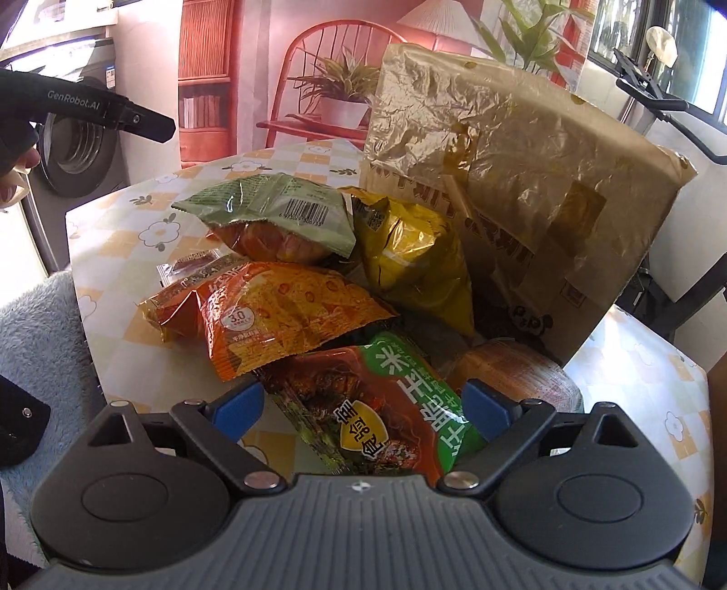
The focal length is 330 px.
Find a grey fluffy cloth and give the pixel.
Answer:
(41, 327)

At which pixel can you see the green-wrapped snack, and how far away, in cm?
(282, 213), 24.6 cm

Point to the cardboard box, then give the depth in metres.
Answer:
[500, 182], 0.239 metres

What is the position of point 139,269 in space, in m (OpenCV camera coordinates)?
(-0.238, -0.032, 0.309)

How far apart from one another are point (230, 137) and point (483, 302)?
94.0 cm

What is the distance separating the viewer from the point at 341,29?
2.310 ft

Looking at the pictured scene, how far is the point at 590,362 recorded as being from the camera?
0.305 meters

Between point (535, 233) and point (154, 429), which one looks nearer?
point (154, 429)

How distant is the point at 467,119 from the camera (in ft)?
0.782

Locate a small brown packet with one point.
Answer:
[191,263]

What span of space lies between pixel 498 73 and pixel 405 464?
0.866ft

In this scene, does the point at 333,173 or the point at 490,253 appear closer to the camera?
the point at 490,253

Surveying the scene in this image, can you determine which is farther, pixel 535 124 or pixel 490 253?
pixel 490 253

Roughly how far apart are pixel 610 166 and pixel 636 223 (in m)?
0.042

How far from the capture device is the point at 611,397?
271 mm

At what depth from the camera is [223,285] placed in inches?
8.06

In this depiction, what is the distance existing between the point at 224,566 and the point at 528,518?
0.047m

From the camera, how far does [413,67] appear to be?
25.5 centimetres

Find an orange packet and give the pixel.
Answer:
(282, 313)

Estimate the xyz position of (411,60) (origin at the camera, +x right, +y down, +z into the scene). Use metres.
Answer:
(0.046, -0.219, 0.253)

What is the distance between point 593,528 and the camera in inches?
1.40

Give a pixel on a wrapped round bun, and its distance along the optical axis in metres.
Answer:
[514, 372], 0.214 metres

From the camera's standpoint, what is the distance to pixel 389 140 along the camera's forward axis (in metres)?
0.313
